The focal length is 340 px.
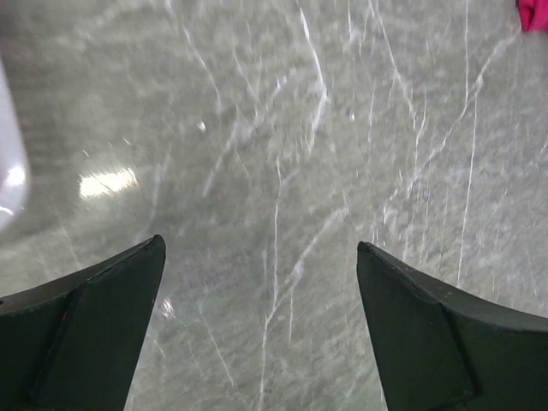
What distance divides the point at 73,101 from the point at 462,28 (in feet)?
1.622

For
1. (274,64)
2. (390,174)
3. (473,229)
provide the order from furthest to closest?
(473,229) → (390,174) → (274,64)

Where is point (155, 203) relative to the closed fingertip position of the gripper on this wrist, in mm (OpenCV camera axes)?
(-102, -22, 160)

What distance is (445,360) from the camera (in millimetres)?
72

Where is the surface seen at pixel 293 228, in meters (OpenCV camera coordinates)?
(0.022, 0.022, 0.365)

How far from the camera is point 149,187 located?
1.007ft

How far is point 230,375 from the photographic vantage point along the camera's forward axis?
34.1 centimetres

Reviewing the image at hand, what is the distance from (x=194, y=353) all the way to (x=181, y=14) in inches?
12.81

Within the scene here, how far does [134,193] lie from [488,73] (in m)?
0.508

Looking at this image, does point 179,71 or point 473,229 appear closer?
point 179,71

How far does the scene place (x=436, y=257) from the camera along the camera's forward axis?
44.9 centimetres

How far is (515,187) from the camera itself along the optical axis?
20.18 inches

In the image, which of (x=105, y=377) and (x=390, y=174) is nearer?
(x=105, y=377)

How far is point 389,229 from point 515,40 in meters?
0.369

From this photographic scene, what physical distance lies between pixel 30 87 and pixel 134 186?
111 millimetres

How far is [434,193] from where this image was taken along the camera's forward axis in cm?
44.5

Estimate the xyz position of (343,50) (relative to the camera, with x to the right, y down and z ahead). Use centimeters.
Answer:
(8.2, -18.2, 38.5)

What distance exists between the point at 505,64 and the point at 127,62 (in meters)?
0.526

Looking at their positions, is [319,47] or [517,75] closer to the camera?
[319,47]

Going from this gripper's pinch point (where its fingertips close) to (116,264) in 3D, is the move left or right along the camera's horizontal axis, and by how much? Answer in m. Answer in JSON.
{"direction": "left", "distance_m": 0.045}

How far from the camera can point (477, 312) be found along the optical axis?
0.241 ft

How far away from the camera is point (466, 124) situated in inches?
18.36

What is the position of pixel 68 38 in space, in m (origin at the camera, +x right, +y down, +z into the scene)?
(-0.172, -0.143, 0.279)

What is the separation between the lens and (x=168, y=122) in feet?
1.023

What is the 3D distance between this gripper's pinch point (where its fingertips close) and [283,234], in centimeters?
21.2

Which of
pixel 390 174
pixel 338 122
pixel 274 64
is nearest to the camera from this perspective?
pixel 274 64

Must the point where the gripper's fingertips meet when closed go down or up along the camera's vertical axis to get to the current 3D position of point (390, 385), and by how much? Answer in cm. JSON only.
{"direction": "down", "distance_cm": 4.1}
